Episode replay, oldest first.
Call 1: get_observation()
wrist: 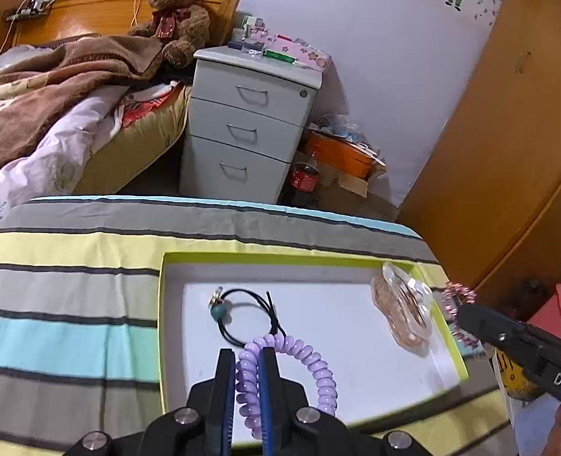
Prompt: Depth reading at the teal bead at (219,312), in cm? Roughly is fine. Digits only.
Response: 22

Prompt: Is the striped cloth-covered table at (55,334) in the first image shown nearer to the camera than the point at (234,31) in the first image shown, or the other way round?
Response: striped cloth-covered table at (55,334) in the first image shown

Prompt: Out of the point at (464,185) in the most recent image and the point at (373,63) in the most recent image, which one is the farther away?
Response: point at (373,63) in the most recent image

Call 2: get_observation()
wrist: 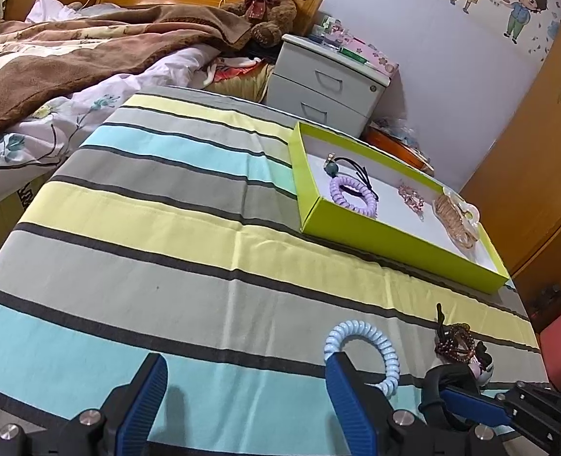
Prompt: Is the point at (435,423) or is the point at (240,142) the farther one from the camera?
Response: point at (240,142)

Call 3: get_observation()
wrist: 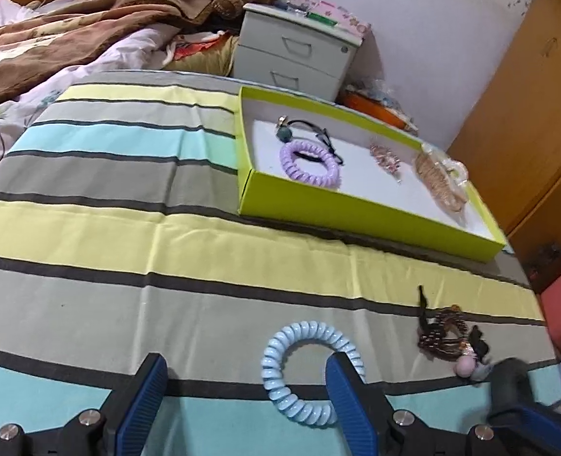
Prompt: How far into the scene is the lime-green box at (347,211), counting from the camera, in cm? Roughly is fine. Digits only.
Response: 19

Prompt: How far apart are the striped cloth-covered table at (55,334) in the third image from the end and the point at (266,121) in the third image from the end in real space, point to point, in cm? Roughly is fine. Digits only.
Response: 88

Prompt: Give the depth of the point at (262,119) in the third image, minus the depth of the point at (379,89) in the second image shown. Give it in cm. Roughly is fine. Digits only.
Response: -64

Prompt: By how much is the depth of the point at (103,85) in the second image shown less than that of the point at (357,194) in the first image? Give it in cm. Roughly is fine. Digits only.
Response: 76

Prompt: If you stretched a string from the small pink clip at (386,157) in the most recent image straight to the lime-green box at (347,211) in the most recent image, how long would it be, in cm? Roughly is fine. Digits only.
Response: 17

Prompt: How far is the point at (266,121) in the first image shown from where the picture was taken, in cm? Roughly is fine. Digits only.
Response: 93

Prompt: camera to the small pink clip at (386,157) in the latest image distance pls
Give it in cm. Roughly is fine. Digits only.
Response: 32

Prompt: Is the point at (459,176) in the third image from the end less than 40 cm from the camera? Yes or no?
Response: No.

